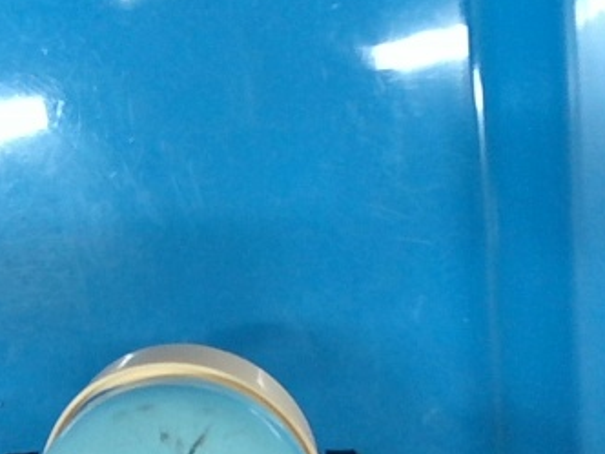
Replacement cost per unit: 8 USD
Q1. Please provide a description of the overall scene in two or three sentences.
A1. The photograph shows a glossy, lightly scratched blue surface with a ridge or edge running along its right side. At the bottom left, a rounded object with a pale tan rim and a light teal face is partly cut off by the frame. Bright reflections appear in the upper part of the image.

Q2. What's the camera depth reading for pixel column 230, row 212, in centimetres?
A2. 18.0 cm.

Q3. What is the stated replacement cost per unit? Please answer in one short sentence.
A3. The stated replacement cost is 8 USD per unit.

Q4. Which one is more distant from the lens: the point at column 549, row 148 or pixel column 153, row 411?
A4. The point at column 549, row 148.

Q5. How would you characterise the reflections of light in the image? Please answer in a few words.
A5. Bright, white glare patches.

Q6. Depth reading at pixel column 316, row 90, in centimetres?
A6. 17.6 cm.

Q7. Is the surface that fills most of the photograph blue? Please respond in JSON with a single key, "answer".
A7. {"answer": "yes"}

